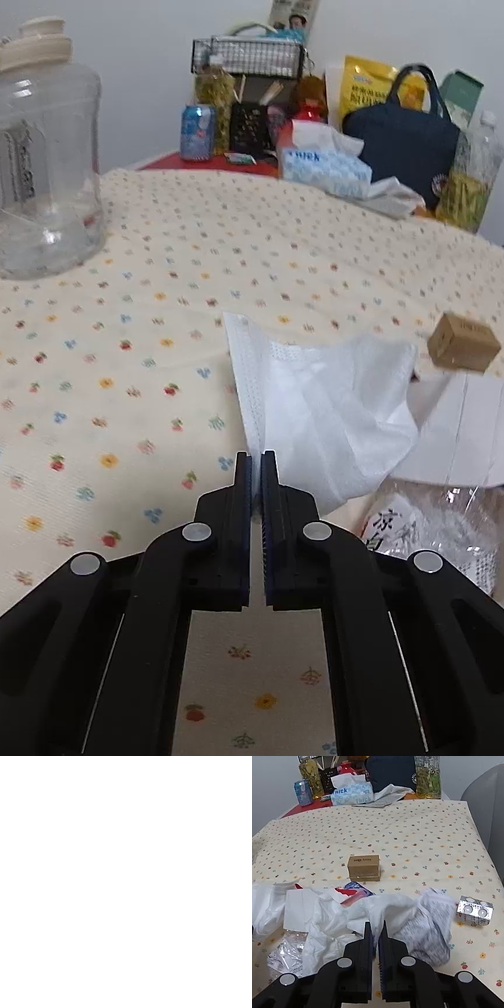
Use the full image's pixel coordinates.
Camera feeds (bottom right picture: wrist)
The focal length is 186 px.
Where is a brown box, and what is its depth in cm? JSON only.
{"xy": [363, 867], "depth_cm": 27.0}
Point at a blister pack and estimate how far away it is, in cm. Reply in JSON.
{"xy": [475, 911], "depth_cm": 17.9}
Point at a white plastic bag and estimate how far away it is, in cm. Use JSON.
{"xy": [330, 922], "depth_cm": 16.0}
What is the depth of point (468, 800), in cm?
53.9
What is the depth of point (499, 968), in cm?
14.7
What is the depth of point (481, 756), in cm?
70.2
